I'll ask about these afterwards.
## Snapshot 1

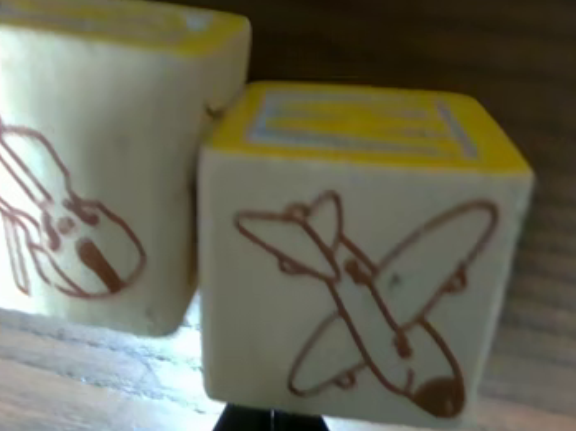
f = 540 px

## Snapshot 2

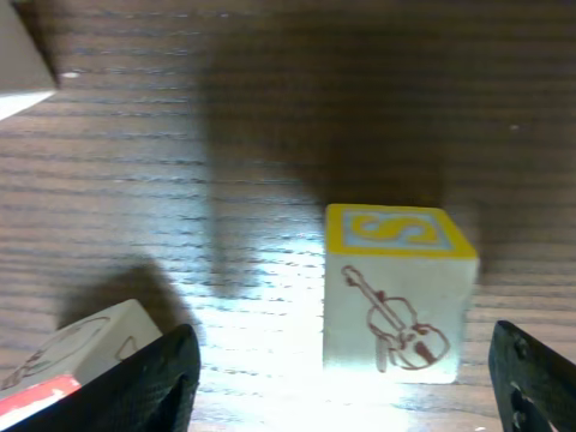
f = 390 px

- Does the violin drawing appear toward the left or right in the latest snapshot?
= right
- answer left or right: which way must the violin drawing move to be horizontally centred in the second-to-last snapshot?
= right
